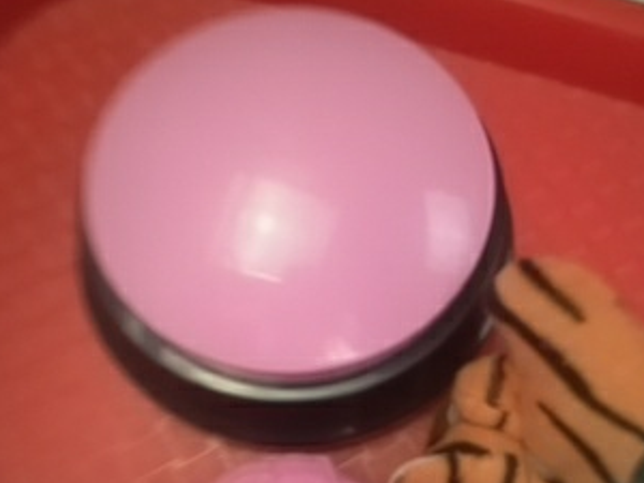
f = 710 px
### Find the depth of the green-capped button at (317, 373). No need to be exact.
I can't answer that: there isn't a green-capped button in the photo.

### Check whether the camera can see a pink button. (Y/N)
Y

